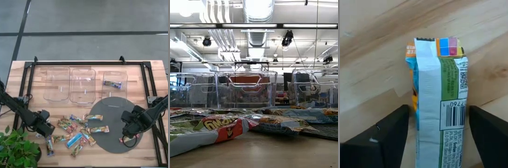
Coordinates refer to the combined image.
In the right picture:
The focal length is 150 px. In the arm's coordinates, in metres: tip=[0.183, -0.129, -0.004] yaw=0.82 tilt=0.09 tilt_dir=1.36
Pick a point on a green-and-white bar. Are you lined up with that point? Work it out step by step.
Green-and-white bar: at (440, 94)
Going straight down, the gripper lands at: (439, 111)
Gap right in the image ≈ -0.003 m
Gap up in the image ≈ 0.021 m
Image right, in the arm's axes = (cos(yaw), sin(yaw)) = (cos(0.82), sin(0.82)) = (0.682, 0.731)
Image up, in the arm's axes = (-sin(yaw), cos(yaw)) = (-0.731, 0.682)
Move = gap right × image right + gap up × image up = -0.003 × (0.682, 0.731) + 0.021 × (-0.731, 0.682) = (-0.017, 0.012) m
New position = tip + move = (0.183, -0.129) + (-0.017, 0.012) = (0.166, -0.117) m
Distance to move = √((-0.017)² + 0.012²) = 0.021 m
Lined up (within 0.02 m)? 0.021 ≥ 0.02, so no
